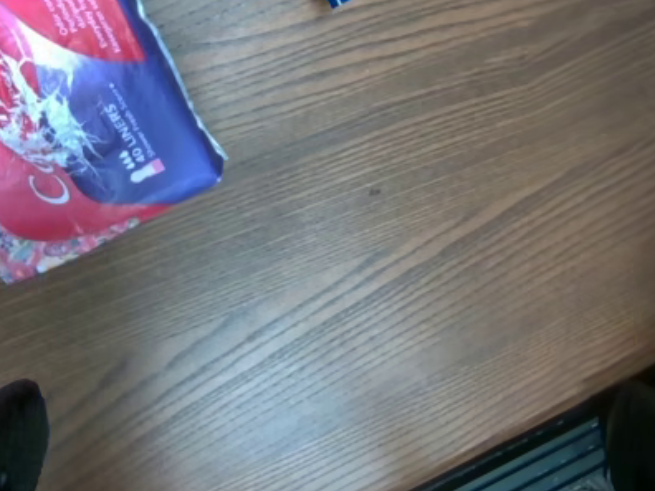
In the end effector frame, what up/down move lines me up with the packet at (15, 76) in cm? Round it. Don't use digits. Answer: three centimetres up
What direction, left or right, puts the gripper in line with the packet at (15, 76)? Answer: left
